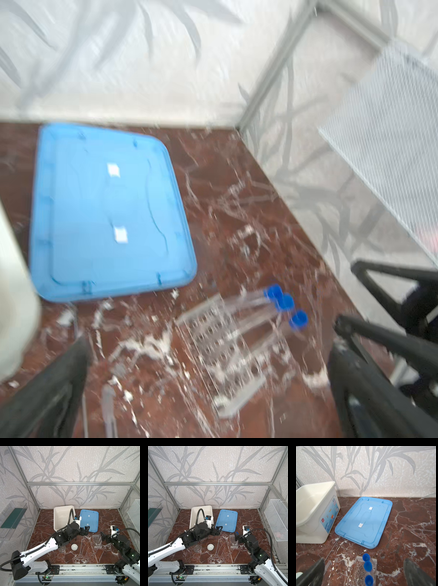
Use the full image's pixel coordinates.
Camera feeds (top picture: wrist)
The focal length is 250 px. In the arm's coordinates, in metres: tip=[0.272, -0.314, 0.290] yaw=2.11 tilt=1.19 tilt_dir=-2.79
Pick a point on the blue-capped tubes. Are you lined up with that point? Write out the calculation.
Blue-capped tubes: pixel (285, 302)
Where the gripper would land if it went straight down: (105, 411)
Gap right in the image: about 0.304 m
Gap up in the image: about 0.168 m
Image right, in the arm's axes = (cos(yaw), sin(yaw)) = (cos(2.11), sin(2.11)) = (-0.513, 0.858)
Image up, in the arm's axes = (-sin(yaw), cos(yaw)) = (-0.858, -0.513)
Move = gap right * image right + gap up * image up = 0.304 * (-0.513, 0.858) + 0.168 * (-0.858, -0.513) = (-0.300, 0.175) m
Goal = tip + move = (0.272, -0.314) + (-0.300, 0.175) = (-0.028, -0.139) m
Length of the move = sqrt((-0.300)^2 + 0.175^2) = 0.347 m
Lined up (within 0.02 m)? 0.347 >= 0.02, so no
